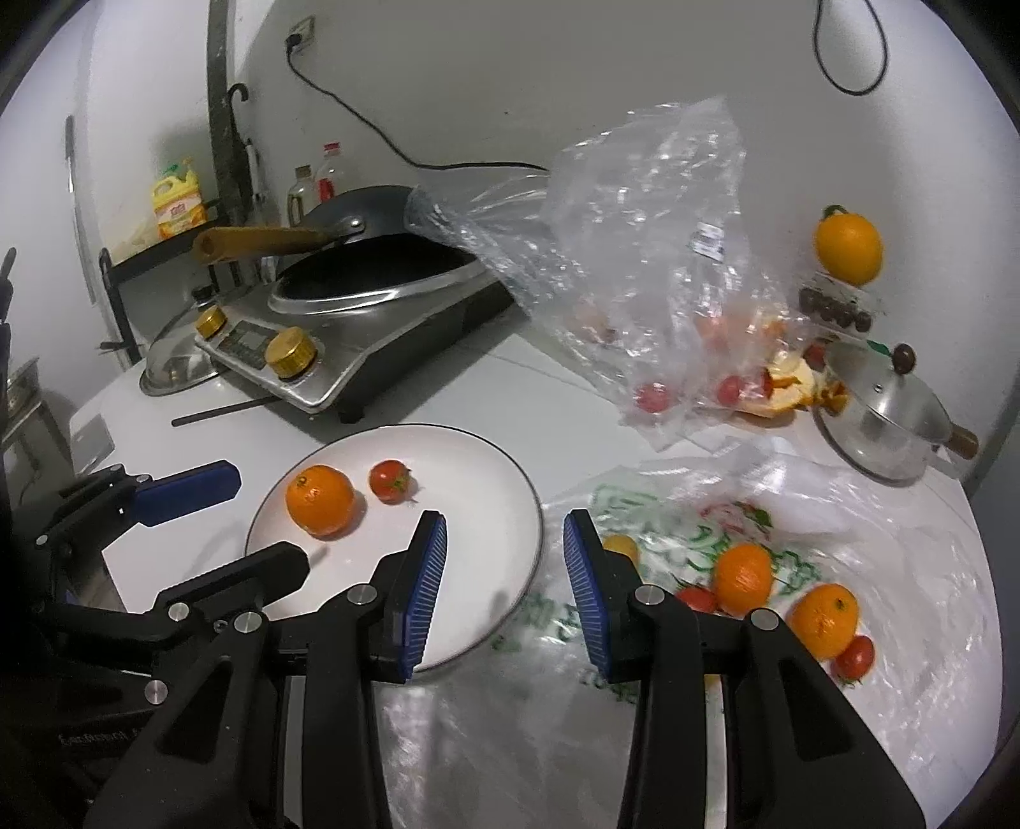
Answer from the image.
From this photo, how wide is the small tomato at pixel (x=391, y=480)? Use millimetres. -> 28
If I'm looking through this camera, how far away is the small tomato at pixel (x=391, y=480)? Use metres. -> 0.235
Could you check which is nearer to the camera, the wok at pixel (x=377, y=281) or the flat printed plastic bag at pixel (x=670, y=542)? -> flat printed plastic bag
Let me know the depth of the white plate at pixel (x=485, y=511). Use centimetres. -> 23.7
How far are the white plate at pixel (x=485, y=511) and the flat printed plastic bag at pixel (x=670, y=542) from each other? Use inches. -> 4.6
